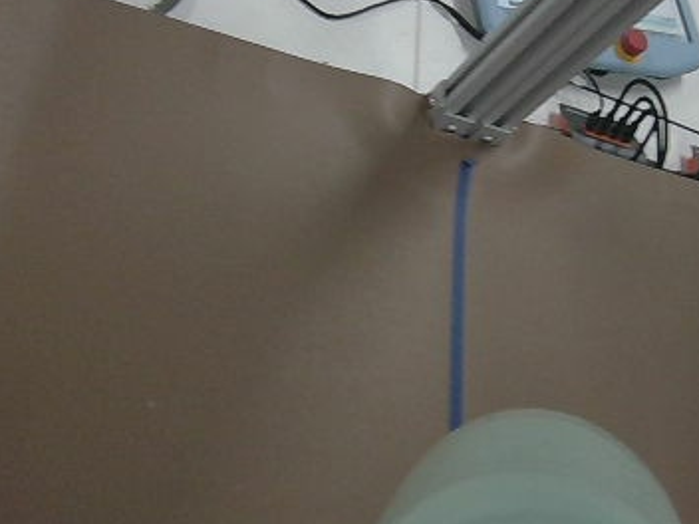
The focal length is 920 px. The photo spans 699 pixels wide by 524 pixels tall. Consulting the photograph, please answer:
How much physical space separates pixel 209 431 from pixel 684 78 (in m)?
0.665

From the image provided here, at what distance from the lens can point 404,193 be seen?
24.89 inches

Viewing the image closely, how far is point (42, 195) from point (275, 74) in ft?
0.563

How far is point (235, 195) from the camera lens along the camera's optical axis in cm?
58.3

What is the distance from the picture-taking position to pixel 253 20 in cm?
77.2

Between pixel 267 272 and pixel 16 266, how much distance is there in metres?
0.139

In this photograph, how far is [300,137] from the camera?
61.5cm

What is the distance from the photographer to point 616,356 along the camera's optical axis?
26.00 inches

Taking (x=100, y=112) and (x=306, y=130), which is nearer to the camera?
(x=100, y=112)

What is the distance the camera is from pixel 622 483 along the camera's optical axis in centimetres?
17.6

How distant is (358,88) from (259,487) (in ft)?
0.907

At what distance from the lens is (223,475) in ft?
1.731

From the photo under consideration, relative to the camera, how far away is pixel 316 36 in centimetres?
79.2

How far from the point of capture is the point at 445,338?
61.1 cm

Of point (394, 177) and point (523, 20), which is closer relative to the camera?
point (523, 20)

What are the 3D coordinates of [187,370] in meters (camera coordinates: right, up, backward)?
(-0.090, -0.060, -0.538)

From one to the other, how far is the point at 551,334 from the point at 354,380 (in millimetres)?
155

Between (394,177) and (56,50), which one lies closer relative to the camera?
(56,50)

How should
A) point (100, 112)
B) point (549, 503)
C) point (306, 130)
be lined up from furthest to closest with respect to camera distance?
point (306, 130)
point (100, 112)
point (549, 503)

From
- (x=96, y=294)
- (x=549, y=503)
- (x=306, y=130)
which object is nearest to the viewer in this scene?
(x=549, y=503)

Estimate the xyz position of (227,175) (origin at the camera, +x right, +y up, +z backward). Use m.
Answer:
(-0.076, 0.054, -0.586)

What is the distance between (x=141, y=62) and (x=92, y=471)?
24.7cm

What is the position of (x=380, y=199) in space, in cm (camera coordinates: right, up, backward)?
(2.1, 4.2, -62.4)
